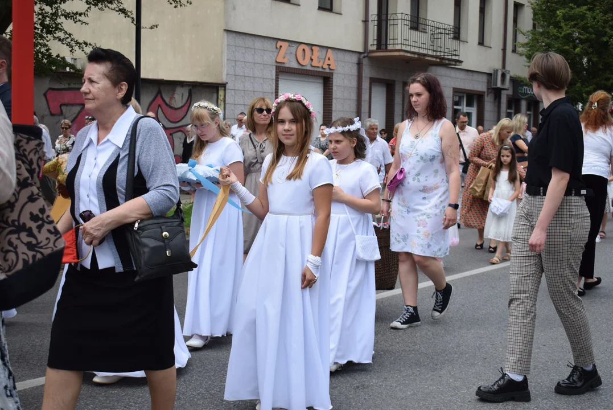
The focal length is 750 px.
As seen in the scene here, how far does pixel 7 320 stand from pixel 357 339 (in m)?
3.11

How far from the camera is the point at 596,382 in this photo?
4641 mm

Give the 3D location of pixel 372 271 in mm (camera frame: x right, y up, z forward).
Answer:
(478, -480, 5426)

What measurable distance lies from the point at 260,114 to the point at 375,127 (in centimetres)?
567

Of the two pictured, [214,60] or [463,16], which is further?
[463,16]

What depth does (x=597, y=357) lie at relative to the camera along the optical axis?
540 cm

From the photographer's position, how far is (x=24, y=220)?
2311 millimetres

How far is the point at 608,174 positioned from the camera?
25.1ft

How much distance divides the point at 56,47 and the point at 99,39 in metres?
1.57

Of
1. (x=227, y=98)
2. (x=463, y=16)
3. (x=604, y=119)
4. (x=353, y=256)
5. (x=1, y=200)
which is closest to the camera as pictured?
(x=1, y=200)

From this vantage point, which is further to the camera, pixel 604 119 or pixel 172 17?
pixel 172 17

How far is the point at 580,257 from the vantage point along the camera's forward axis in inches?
179

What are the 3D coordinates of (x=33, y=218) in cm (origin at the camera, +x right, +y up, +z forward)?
(-85, -4, 233)

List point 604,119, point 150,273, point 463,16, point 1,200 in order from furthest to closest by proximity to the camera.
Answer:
point 463,16, point 604,119, point 150,273, point 1,200

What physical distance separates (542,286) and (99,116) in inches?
241

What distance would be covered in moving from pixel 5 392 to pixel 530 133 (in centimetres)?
2709

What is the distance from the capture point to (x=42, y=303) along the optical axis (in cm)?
706

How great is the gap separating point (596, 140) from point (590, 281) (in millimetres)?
1514

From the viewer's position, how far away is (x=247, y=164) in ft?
22.0

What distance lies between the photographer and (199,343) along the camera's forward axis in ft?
18.4

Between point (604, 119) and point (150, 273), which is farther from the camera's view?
point (604, 119)

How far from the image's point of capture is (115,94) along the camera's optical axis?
10.8 feet

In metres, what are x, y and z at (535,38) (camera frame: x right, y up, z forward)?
(8.61, 6.27, 28.22)
